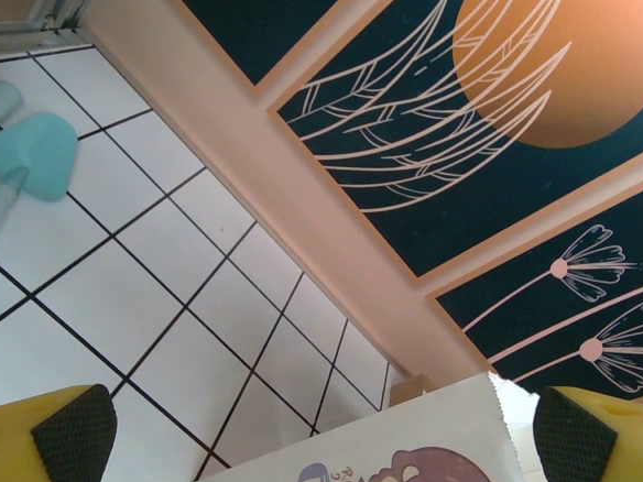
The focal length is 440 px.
(1) Which one is closer up, the white paper bag at <410, 457> or point <165, 294>?
Solution: I'd say the white paper bag at <410, 457>.
(2) How far is point <611, 275> from me, looking through this camera? (in inches)
Solution: Somewhere near 22.4 in.
(3) From the viewpoint of this shot, is point <271, 33> under 9 in away?
Solution: no
(4) What depth would a depth sensor at the camera report for point <491, 173>? (in inches)
Solution: Looks like 21.4 in.
(5) Measure point <426, 344> to point <491, 173>, straight line. (in inches)
Solution: That's roughly 11.6 in.
(6) Could you estimate how much farther point <426, 344> is from the camera than point <98, 431>? (in inches)
Solution: Roughly 23.8 in farther from the camera.
(7) Could you work out the distance between point <271, 33> and the white paper bag at <410, 457>? (in inches)
Solution: About 19.1 in.
